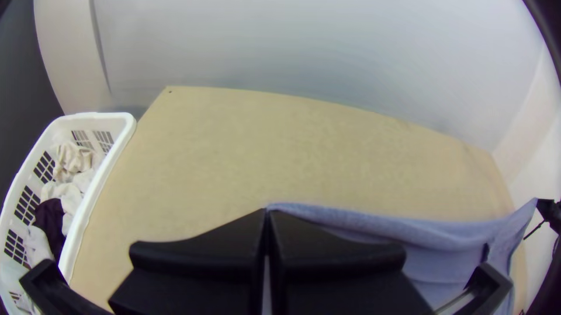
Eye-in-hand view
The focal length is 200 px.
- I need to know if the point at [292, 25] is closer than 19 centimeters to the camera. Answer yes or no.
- No
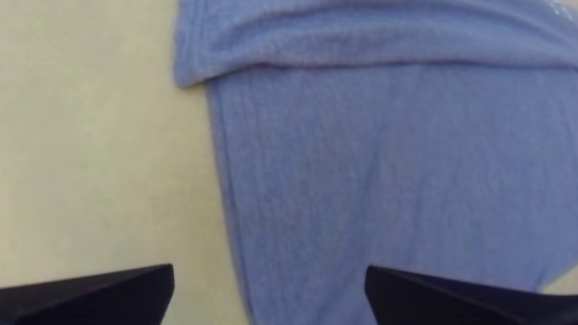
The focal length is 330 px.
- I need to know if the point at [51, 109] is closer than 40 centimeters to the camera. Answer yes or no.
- Yes
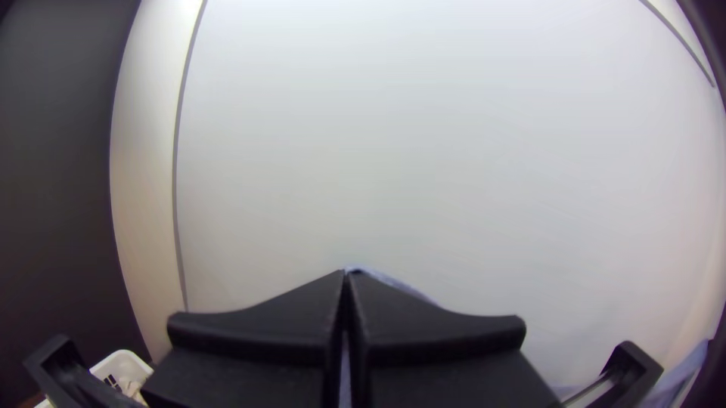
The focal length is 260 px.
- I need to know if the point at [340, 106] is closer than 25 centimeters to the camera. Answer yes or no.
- No
